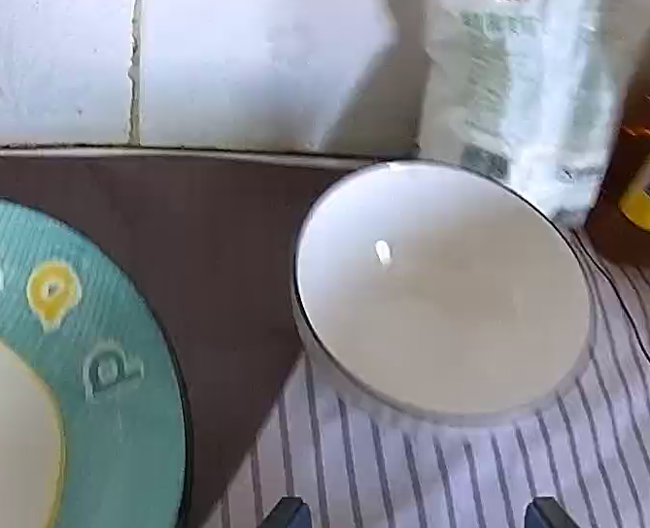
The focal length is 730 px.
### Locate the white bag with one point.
(520, 67)

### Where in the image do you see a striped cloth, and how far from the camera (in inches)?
(481, 484), 10.7 inches

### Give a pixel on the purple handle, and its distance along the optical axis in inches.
not in frame

